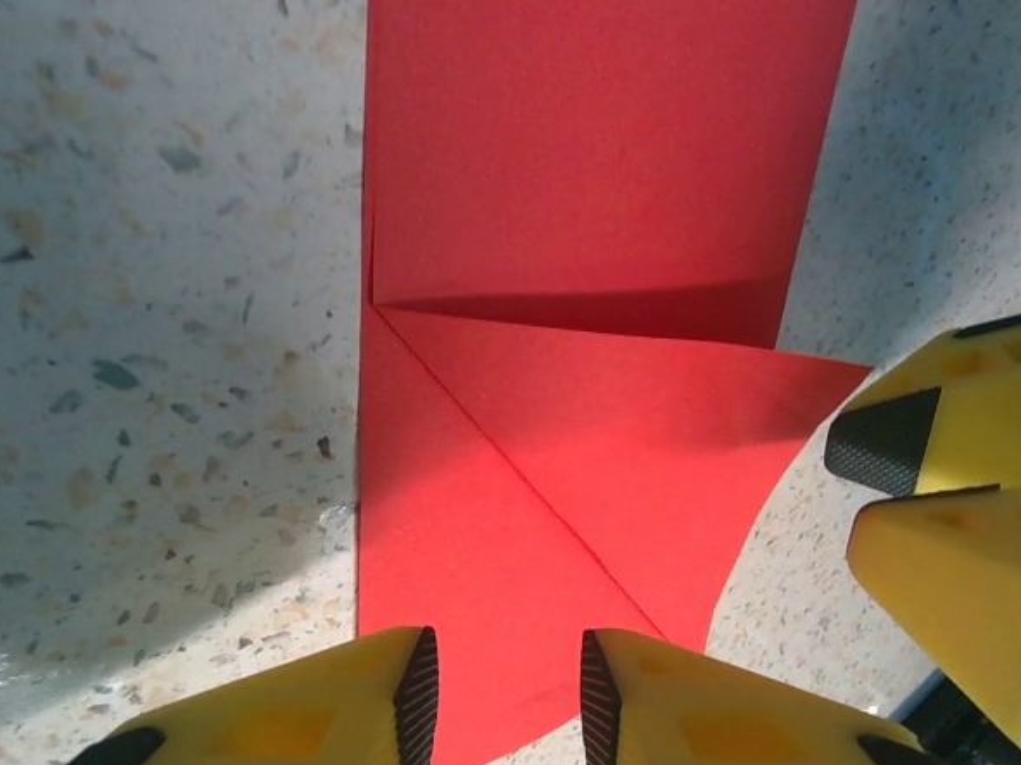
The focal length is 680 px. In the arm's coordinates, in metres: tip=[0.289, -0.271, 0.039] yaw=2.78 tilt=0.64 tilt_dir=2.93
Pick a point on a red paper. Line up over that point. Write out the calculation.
Red paper: pixel (589, 168)
Going straight down, the gripper lands at: (408, 562)
Gap right in the picture ~ 0.036 m
Gap up in the picture ~ 0.063 m
Picture right, in the arm's axes = (cos(yaw), sin(yaw)) = (cos(2.78), sin(2.78)) = (-0.935, 0.354)
Picture up, in the arm's axes = (-sin(yaw), cos(yaw)) = (-0.354, -0.935)
Move = gap right * picture right + gap up * picture up = 0.036 * (-0.935, 0.354) + 0.063 * (-0.354, -0.935) = (-0.056, -0.046) m
New position = tip + move = (0.289, -0.271) + (-0.056, -0.046) = (0.233, -0.317) m
Length of the move = sqrt((-0.056)**2 + (-0.046)**2) = 0.072 m
Lined up to begin with (within 0.02 m)? 0.072 >= 0.02, so no
